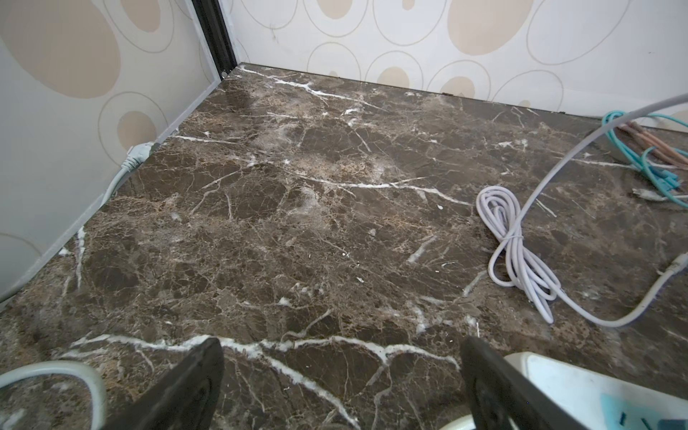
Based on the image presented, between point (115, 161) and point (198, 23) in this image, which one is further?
point (198, 23)

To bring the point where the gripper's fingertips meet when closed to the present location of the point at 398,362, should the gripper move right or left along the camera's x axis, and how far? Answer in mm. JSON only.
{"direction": "right", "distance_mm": 45}

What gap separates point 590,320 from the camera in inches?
8.05

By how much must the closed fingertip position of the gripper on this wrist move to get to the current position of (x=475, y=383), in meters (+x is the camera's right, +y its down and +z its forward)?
(0.048, 0.004, -0.010)

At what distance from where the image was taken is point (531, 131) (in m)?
0.343

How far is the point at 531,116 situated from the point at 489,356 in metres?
0.412

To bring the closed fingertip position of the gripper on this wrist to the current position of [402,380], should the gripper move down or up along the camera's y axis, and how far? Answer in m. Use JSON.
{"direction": "down", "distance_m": 0.063}

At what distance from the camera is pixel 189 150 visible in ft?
1.014

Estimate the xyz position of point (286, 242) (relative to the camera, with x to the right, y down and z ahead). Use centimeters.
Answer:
(-5.4, 2.5, 24.0)

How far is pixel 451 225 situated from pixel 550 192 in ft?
0.443

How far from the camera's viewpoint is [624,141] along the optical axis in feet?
1.092

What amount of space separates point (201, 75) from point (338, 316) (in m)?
0.475

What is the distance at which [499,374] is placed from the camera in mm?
72

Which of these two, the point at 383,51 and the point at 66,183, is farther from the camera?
the point at 383,51

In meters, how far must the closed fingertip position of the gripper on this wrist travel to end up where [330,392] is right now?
0.105

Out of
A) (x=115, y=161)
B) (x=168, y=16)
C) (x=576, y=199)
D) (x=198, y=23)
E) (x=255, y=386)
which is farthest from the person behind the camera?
(x=198, y=23)

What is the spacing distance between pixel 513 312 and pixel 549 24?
377mm

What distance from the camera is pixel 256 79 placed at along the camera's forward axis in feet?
1.330

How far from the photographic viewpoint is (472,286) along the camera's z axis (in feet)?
0.716

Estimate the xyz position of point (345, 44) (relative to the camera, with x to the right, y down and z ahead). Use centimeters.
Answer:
(0.9, -27.2, 41.0)

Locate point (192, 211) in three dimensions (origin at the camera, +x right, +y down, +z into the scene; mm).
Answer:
(-159, -4, 258)

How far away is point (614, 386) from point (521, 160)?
0.775 feet

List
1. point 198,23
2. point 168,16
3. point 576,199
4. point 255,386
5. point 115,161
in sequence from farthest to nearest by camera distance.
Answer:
1. point 198,23
2. point 168,16
3. point 115,161
4. point 576,199
5. point 255,386

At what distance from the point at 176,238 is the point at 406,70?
418 mm

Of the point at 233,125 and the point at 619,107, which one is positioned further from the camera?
the point at 619,107

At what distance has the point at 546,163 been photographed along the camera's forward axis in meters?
0.307

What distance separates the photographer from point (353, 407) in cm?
16.9
